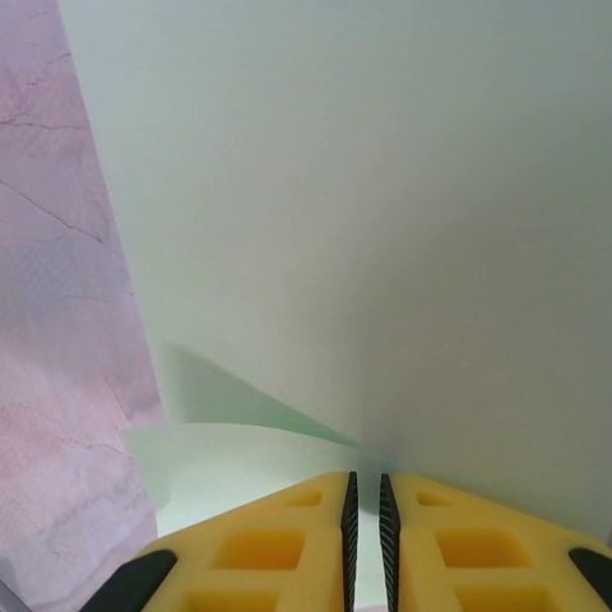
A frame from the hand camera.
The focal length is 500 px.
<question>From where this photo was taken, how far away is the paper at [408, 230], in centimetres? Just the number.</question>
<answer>7</answer>
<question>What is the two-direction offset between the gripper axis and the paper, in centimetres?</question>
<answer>1 to the right; 5 up</answer>
